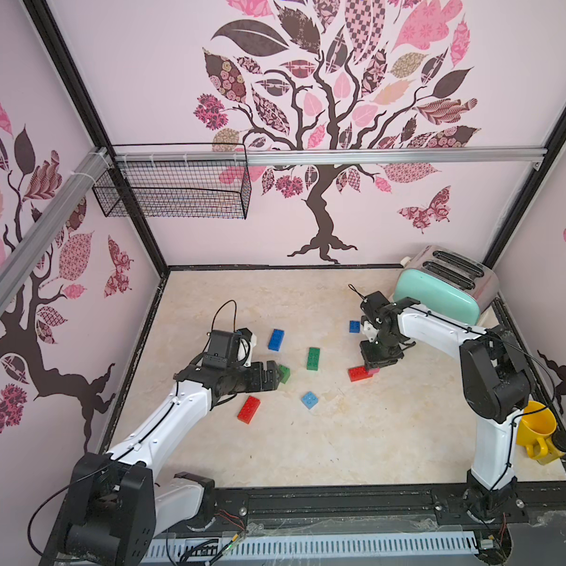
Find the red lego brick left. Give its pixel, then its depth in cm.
(246, 413), 88.3 cm
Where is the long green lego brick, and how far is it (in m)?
(312, 353), 1.000 m
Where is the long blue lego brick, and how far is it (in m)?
(276, 343), 1.014 m
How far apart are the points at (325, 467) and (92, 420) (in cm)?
60.1
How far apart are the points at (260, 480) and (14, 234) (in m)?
0.721
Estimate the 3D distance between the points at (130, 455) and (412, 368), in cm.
75.3
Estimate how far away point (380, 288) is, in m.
1.183
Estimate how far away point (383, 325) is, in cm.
74.0
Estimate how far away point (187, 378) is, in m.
0.600
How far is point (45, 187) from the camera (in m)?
0.728
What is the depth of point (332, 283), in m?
1.192
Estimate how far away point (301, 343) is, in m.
1.042
